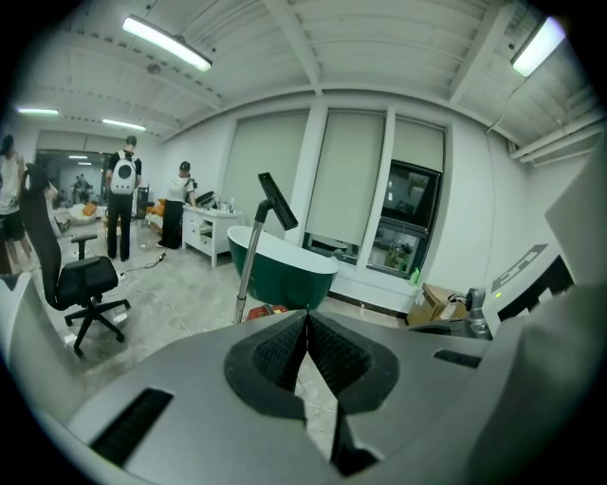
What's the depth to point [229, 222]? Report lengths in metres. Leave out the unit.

1.96

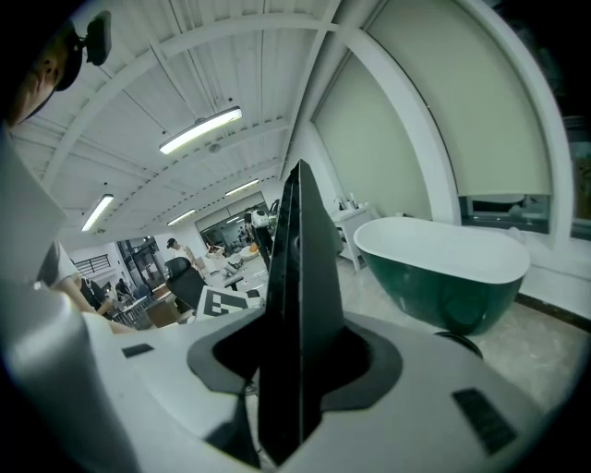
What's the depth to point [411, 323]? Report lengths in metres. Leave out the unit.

0.78

